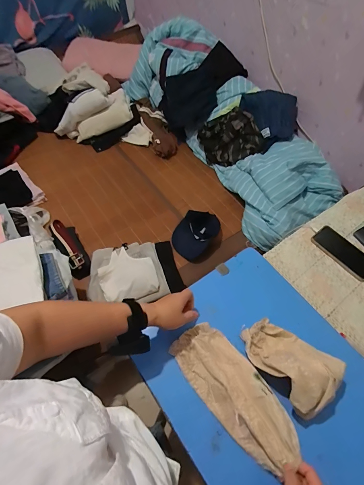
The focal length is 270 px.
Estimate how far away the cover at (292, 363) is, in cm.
52.3
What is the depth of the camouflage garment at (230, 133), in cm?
129.1
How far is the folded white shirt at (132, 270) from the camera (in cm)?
92.4
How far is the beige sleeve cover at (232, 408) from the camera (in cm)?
51.8
